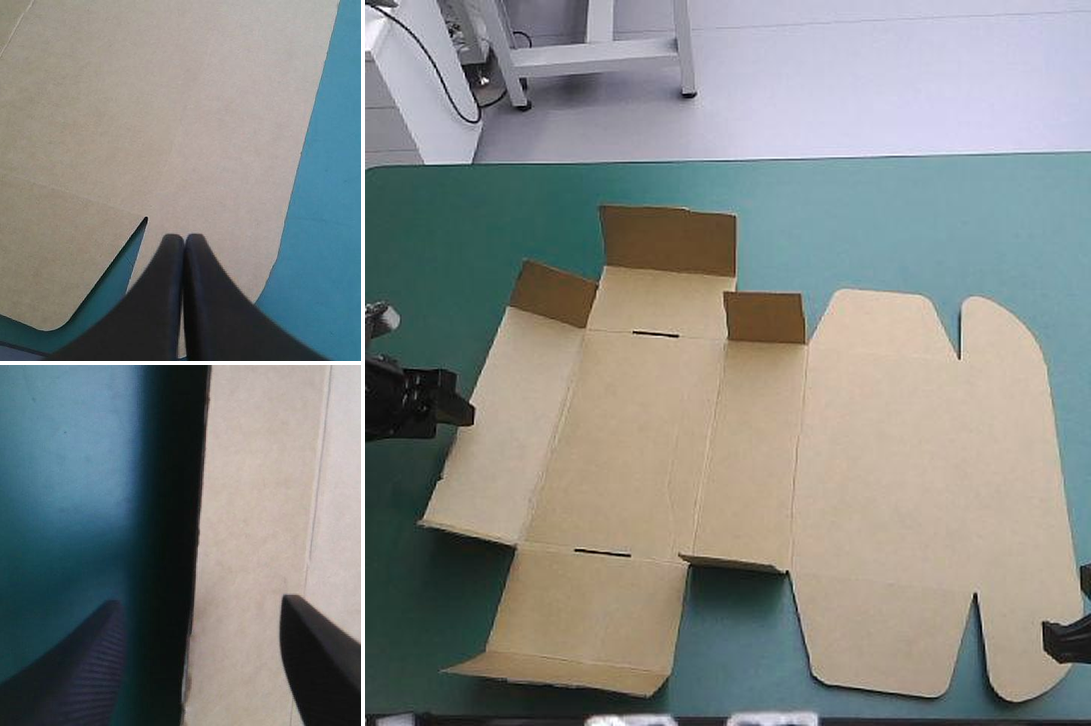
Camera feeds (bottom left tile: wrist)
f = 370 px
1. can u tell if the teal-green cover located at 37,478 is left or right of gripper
Left.
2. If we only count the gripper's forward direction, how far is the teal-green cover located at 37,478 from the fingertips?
0.043 m.
